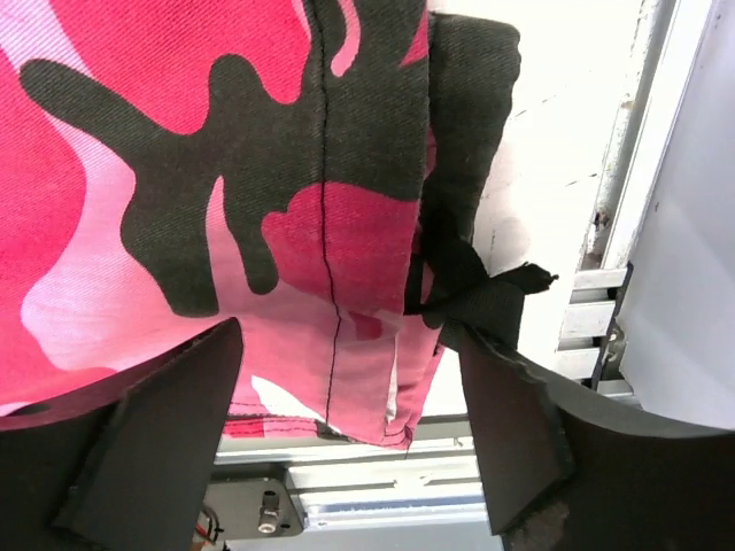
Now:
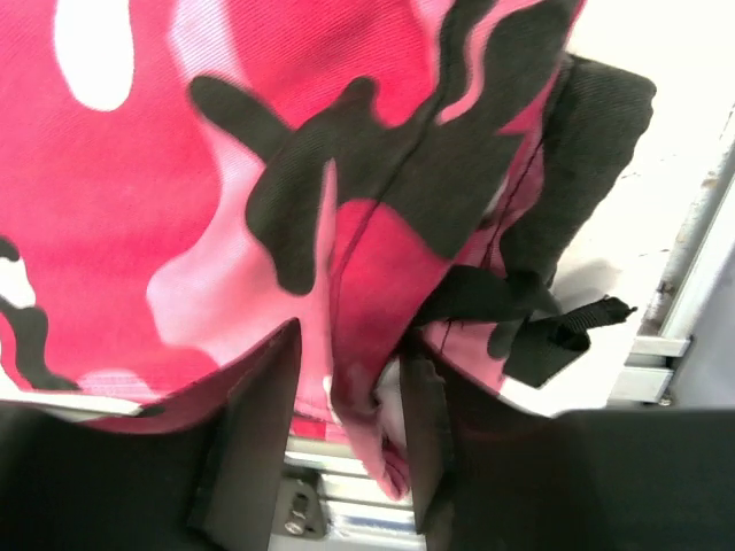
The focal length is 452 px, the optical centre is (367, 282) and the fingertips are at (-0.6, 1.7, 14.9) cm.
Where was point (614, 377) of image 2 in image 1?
[561, 316]
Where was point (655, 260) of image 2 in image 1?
[584, 187]
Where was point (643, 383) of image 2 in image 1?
[590, 319]
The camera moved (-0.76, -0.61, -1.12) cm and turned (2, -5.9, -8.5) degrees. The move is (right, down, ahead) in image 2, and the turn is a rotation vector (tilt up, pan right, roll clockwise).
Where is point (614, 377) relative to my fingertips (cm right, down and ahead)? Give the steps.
Same point in image 1: (561, 316)
Lens distortion: small
Without the rotation = (561, 316) rotated by (-2, 5.9, 8.5) degrees = (611, 368)
Parallax in y = 368 - 377 = -9 px, too small to triangulate
Depth ≈ 17.7 cm
Right of the camera ≈ 9.8 cm
Down from the camera ≈ 3.8 cm
Offset = (right, down, depth) - fingertips = (9.8, 3.8, 17.7) - (-0.6, 1.7, 14.9) = (10.4, 2.1, 2.8) cm
Between the fingers? no
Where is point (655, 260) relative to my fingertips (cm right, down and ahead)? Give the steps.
Same point in image 1: (584, 187)
Lens distortion: small
Without the rotation = (584, 187) rotated by (-2, 5.9, 8.5) degrees = (654, 237)
Parallax in y = 237 - 260 = -23 px
Pixels from centre = 237 - 282 = -45 px
Depth = (focal length * move down - pixels from centre * move ahead) / parallax = (452 * (-0.61) - (-45) * (-1.12)) / (-23) = (-275.72 - 50.4) / (-23) = -326.12 / (-23) = 14.2 cm
Right of the camera ≈ 9.2 cm
Down from the camera ≈ -0.7 cm
Offset = (right, down, depth) - fingertips = (9.2, -0.7, 14.2) - (-0.6, 1.7, 14.9) = (9.8, -2.4, -0.7) cm
Between the fingers? no
